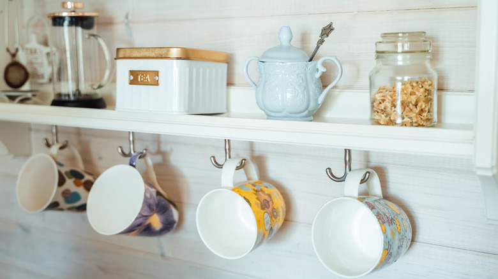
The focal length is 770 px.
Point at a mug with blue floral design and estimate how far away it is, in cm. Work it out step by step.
Location: (360, 230)
Endpoints: (334, 272), (378, 176)
Size in pixels = √((378 - 334)² + (272 - 176)²) = 106 px
Actual size ≈ 13.1 cm
Distance from the camera = focal length × actual size / size in pixels = 770 × 13.1 / 106 = 95.2 cm
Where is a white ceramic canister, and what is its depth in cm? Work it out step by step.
Location: (172, 80)
Endpoints: (117, 78), (225, 83)
Size in pixels = √((225 - 117)² + (83 - 78)²) = 108 px
Actual size ≈ 14.2 cm
Distance from the camera = focal length × actual size / size in pixels = 770 × 14.2 / 108 = 101.2 cm
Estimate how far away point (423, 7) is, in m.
0.931
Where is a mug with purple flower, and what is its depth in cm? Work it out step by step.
Location: (130, 202)
Endpoints: (91, 191), (178, 216)
Size in pixels = √((178 - 91)² + (216 - 191)²) = 91 px
Actual size ≈ 13.3 cm
Distance from the camera = focal length × actual size / size in pixels = 770 × 13.3 / 91 = 112.5 cm
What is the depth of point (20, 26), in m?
1.275
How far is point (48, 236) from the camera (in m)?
1.336
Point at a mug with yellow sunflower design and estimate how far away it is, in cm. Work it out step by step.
Location: (239, 213)
Endpoints: (214, 253), (260, 180)
Size in pixels = √((260 - 214)² + (253 - 180)²) = 86 px
Actual size ≈ 11.4 cm
Distance from the camera = focal length × actual size / size in pixels = 770 × 11.4 / 86 = 102.1 cm
